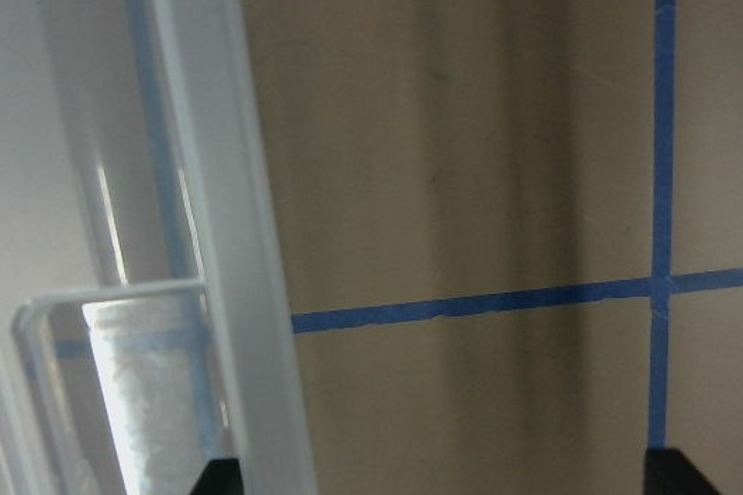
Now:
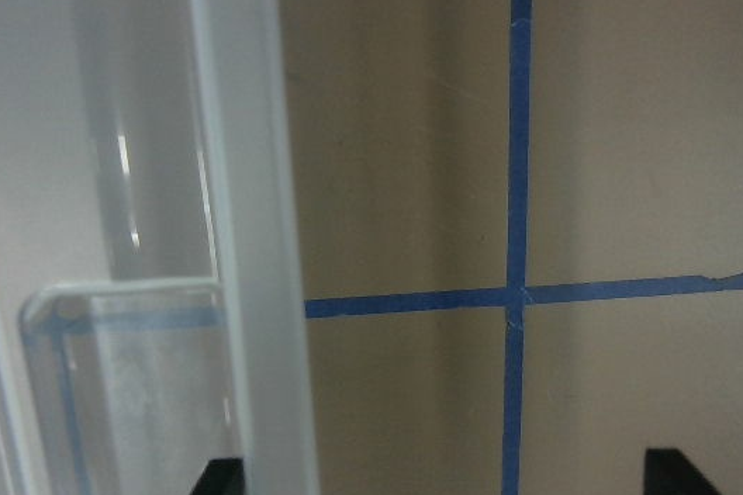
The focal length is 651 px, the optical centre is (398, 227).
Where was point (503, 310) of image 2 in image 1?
[648, 300]
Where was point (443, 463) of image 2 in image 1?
[589, 457]
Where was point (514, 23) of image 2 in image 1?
[658, 10]
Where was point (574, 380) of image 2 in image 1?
[721, 369]
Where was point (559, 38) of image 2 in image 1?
[704, 23]
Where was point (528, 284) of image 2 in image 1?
[673, 273]
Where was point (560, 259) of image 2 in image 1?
[706, 246]
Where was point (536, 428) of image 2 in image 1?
[683, 419]
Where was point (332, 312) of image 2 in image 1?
[479, 309]
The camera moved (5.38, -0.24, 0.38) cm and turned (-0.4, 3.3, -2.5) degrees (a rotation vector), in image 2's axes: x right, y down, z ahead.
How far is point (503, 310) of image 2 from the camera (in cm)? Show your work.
Same point in image 1: (648, 300)
Lens distortion: small
With the camera's turn undone = (648, 300) rotated by (0.4, -3.3, 2.5) degrees = (602, 304)
Parallax in x = 602 − 503 = 99 px
Pixels from centre = 602 − 398 = 204 px
Depth = (focal length × move right − pixels from centre × move ahead) ÷ parallax = (651 × 5.38 − 204 × 0.38) ÷ 99 = (3502.38 − 77.52) ÷ 99 = 3424.86 ÷ 99 = 34.6 cm
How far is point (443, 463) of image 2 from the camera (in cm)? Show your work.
Same point in image 1: (589, 457)
Lens distortion: small
With the camera's turn undone = (589, 457) rotated by (0.4, -3.3, 2.5) degrees = (539, 456)
Parallax in x = 539 − 443 = 96 px
Pixels from centre = 539 − 398 = 141 px
Depth = (focal length × move right − pixels from centre × move ahead) ÷ parallax = (651 × 5.38 − 141 × 0.38) ÷ 96 = (3502.38 − 53.58) ÷ 96 = 3448.8 ÷ 96 = 35.9 cm
